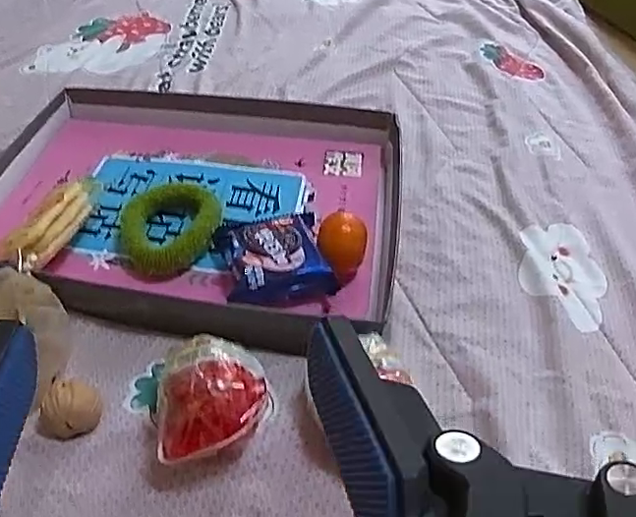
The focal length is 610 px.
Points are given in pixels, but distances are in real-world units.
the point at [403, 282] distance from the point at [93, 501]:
22.7 cm
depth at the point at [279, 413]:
30.6 cm
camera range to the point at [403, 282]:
38.7 cm
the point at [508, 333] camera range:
35.4 cm
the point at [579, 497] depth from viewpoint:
8.3 cm
